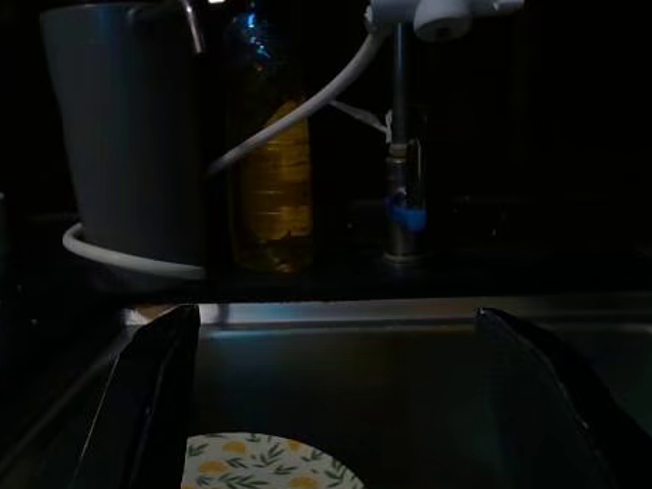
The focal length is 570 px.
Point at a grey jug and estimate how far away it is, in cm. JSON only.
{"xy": [117, 57], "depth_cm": 45.3}
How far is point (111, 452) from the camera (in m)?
0.068
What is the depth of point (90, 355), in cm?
45.4
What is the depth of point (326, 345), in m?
0.493
